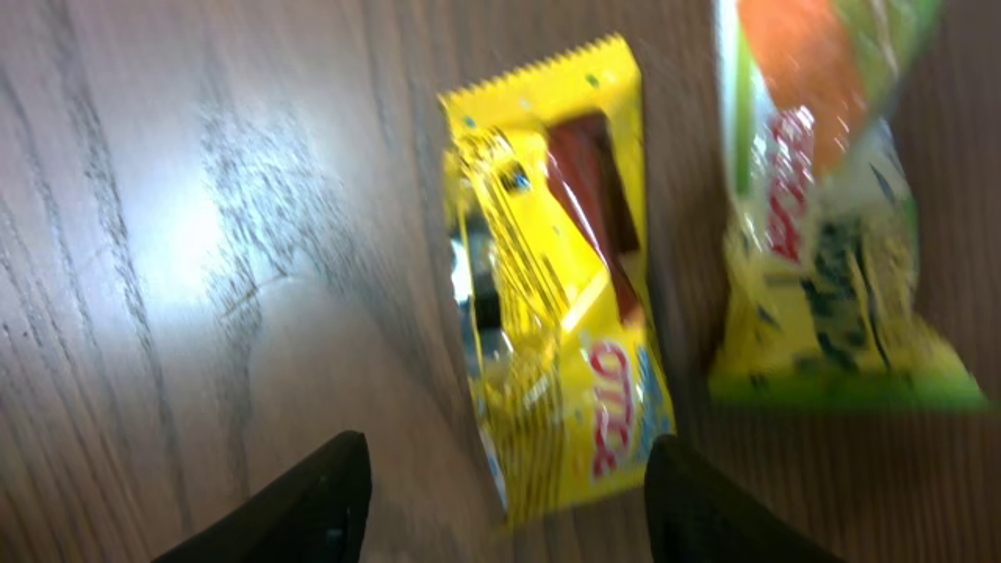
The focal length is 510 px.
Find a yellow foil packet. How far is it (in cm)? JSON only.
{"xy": [548, 282], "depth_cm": 11.5}
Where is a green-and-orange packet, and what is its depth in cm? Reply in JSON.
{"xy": [821, 235], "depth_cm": 11.5}
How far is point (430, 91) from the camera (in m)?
0.129
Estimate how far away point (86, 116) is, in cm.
12.8
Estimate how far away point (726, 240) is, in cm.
13.0
